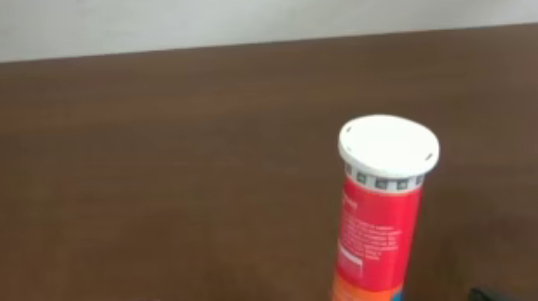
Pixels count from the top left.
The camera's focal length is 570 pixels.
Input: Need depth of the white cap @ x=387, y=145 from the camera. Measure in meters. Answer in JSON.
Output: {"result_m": 0.200}
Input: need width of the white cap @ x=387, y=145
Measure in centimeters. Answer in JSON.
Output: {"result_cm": 3.4}
